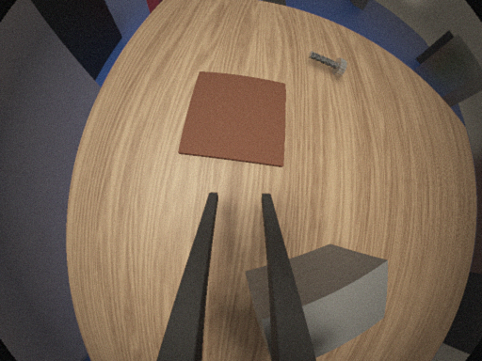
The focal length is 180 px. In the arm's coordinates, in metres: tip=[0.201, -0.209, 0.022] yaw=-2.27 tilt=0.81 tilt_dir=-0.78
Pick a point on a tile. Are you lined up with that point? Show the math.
Tile: pixel (235, 119)
Where the gripper would land if lowered straight down: (236, 198)
Error right in the image ≈ -0.003 m
Error up in the image ≈ 0.064 m
Image right, in the arm's axes = (cos(yaw), sin(yaw)) = (cos(-2.27), sin(-2.27)) = (-0.644, -0.765)
Image up, in the arm's axes = (-sin(yaw), cos(yaw)) = (0.765, -0.644)
Move = error right × image right + error up × image up = -0.003 × (-0.644, -0.765) + 0.064 × (0.765, -0.644) = (0.051, -0.039) m
New position = tip + move = (0.201, -0.209) + (0.051, -0.039) = (0.252, -0.248) m
Length of the move = √(0.051² + (-0.039)²) = 0.064 m
Lined up (within 0.02 m)? 0.064 ≥ 0.02, so no
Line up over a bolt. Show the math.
Bolt: pixel (335, 65)
Where the gripper would land if lowered straight down: (236, 198)
Error right in the image ≈ 0.107 m
Error up in the image ≈ 0.149 m
Image right, in the arm's axes = (cos(yaw), sin(yaw)) = (cos(-2.27), sin(-2.27)) = (-0.644, -0.765)
Image up, in the arm's axes = (-sin(yaw), cos(yaw)) = (0.765, -0.644)
Move = error right × image right + error up × image up = 0.107 × (-0.644, -0.765) + 0.149 × (0.765, -0.644) = (0.045, -0.178) m
New position = tip + move = (0.201, -0.209) + (0.045, -0.178) = (0.246, -0.387) m
Length of the move = √(0.045² + (-0.178)²) = 0.184 m
Already lined up (within 0.02 m)? 0.184 ≥ 0.02, so no
